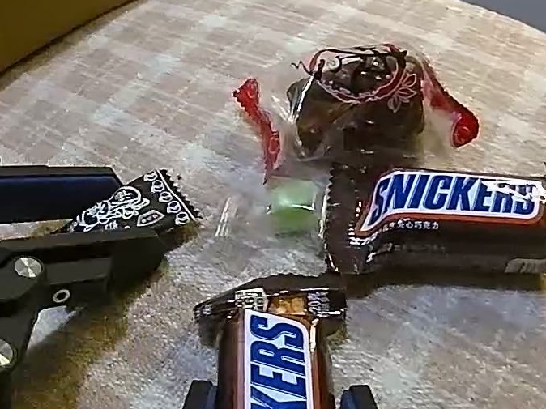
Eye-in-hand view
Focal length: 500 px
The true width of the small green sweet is 1.5 cm.
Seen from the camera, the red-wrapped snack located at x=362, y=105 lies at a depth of 14.8 cm.
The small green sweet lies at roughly 14.9 cm from the camera.
